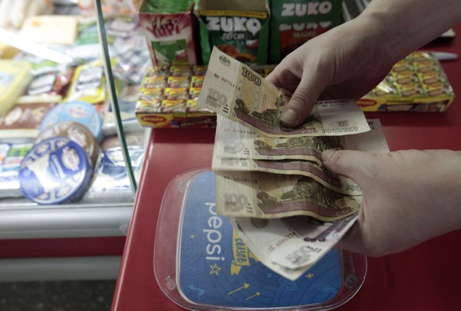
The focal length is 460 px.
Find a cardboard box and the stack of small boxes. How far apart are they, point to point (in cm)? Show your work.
Cardboard box: at (411, 87), depth ≈ 52.3 cm
Stack of small boxes: at (176, 97), depth ≈ 52.9 cm
Gap across the image ≈ 26.9 cm
Depth gap = 52.9 - 52.3 = 0.6 cm
Total distance = √(gap across the image² + depth gap²) = √(26.9² + 0.6²) = 26.9 cm
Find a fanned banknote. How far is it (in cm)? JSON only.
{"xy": [290, 146], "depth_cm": 43.1}
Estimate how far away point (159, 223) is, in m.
0.463
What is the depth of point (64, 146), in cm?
56.3
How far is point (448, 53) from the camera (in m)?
0.588
